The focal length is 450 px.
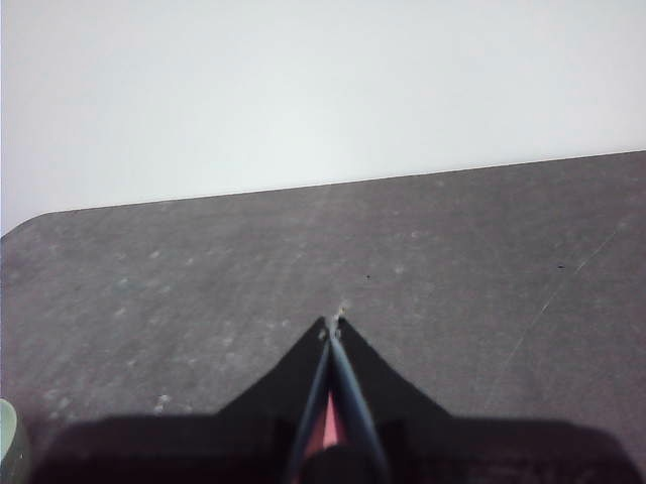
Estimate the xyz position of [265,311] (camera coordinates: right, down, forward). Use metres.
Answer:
(-0.081, 0.087, 0.563)

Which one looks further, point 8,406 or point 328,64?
point 328,64

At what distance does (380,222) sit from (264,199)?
24.8cm

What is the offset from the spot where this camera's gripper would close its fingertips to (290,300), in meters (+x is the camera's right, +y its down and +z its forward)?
(-0.051, 0.050, 0.436)

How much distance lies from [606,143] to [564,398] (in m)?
0.504

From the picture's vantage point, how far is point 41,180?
933 mm

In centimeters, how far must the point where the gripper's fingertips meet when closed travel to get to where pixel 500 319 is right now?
38.9

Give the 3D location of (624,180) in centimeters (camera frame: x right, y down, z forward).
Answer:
(41.7, -8.5, 65.0)

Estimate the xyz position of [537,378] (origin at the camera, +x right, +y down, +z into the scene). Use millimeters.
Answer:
(184, 123, 409)

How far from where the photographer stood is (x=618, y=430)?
355mm

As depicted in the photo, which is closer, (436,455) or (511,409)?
(436,455)

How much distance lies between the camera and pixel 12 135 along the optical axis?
88.5cm

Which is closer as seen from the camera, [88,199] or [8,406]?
[8,406]

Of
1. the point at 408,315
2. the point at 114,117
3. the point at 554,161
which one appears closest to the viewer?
the point at 408,315

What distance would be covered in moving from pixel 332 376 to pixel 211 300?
510mm

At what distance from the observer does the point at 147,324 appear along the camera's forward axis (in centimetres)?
58.5

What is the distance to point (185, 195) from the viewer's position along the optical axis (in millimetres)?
899

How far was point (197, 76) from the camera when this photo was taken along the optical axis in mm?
769

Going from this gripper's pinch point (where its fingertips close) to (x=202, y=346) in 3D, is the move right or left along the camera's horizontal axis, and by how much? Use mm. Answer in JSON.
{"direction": "left", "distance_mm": 150}

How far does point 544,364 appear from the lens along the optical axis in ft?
1.377

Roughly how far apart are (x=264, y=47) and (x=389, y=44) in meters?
0.197

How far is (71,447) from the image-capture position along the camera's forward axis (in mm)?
53

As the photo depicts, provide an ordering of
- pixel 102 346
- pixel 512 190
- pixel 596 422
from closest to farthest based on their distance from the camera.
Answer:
pixel 596 422, pixel 102 346, pixel 512 190

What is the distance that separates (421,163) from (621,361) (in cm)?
46.5

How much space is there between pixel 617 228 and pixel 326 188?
0.449 metres

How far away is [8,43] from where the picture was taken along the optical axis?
788mm

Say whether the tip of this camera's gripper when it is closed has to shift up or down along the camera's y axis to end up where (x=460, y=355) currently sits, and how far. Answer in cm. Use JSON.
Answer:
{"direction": "down", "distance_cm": 8.7}
